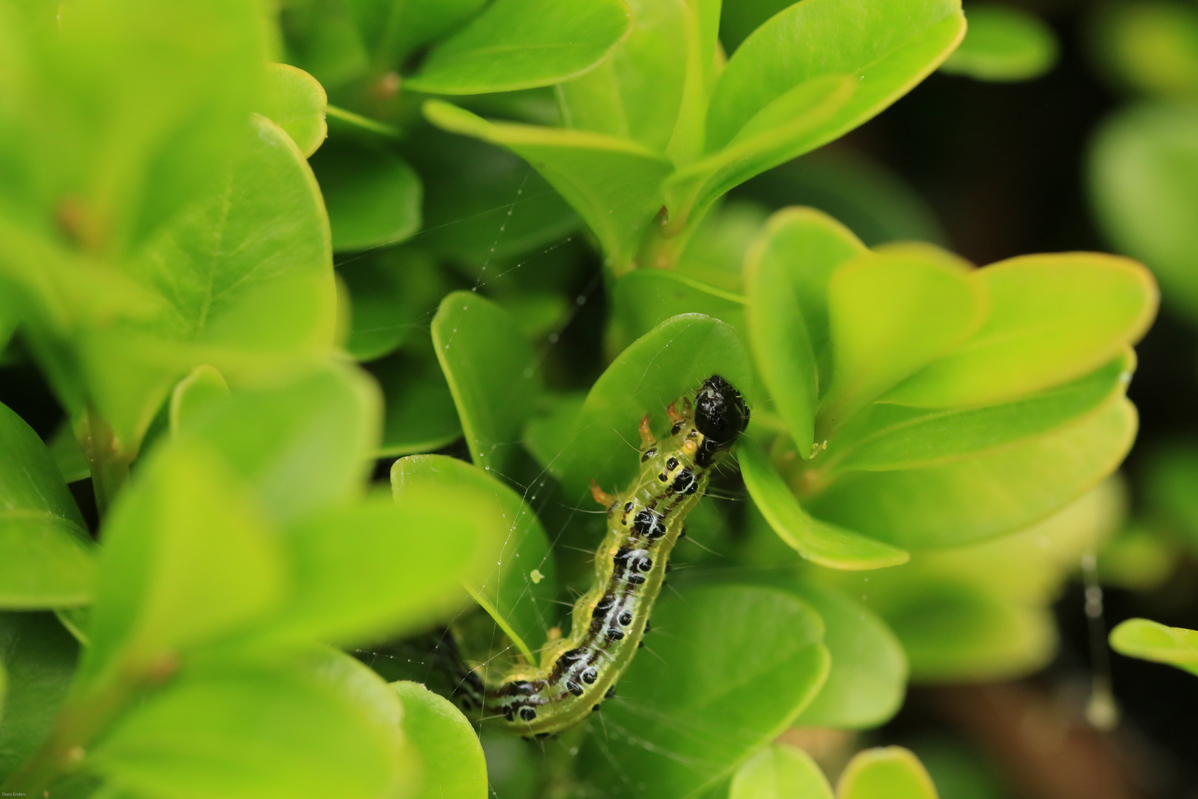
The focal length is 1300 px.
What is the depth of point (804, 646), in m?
0.102
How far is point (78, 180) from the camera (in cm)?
6.7
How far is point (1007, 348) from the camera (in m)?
0.084
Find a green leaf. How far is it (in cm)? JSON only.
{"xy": [224, 289], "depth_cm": 8.5}
